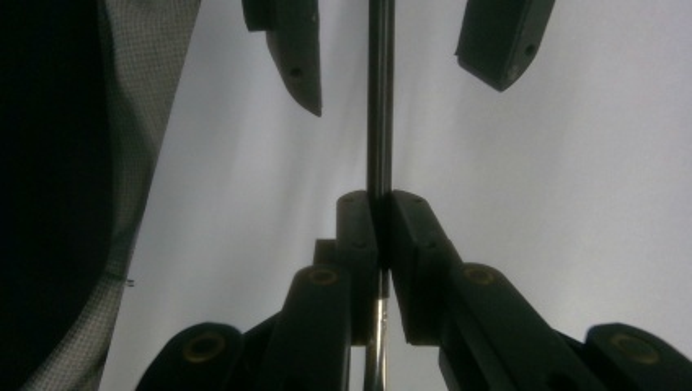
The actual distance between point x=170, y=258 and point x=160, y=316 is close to 2.4 cm.
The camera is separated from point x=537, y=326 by 5.2 cm.
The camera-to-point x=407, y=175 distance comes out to 15.6 cm.
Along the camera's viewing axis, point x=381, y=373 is 9.7 cm out.
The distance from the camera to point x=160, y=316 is 14.2 cm.
